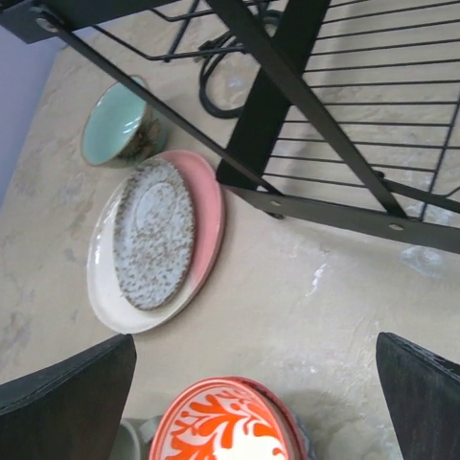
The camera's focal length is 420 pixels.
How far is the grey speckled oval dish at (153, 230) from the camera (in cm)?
47.2
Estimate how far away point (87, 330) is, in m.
0.487
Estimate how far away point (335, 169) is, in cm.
35.2
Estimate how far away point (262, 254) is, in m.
0.374
